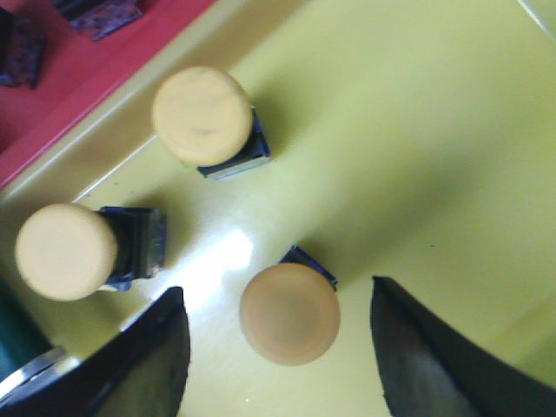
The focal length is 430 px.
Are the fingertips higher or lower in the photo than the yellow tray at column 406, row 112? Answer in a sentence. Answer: The fingertips are lower in the photo.
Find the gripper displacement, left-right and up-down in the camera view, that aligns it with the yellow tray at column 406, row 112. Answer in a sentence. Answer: To aim the arm at the yellow tray at column 406, row 112, jog it 6.6 cm to the right and 3.3 cm up.
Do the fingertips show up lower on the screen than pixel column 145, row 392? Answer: No.
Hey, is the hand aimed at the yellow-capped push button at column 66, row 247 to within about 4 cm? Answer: No
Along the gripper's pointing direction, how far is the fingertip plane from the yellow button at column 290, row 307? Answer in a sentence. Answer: The approach-axis offset between the TCP and the yellow button at column 290, row 307 is 3.6 cm.
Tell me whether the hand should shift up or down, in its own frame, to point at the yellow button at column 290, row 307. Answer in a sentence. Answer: To aim directly at the yellow button at column 290, row 307, the end effector must shift, in its own frame, down.
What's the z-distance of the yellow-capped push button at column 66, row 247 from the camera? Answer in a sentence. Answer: The yellow-capped push button at column 66, row 247 sits 16.4 cm from the camera.
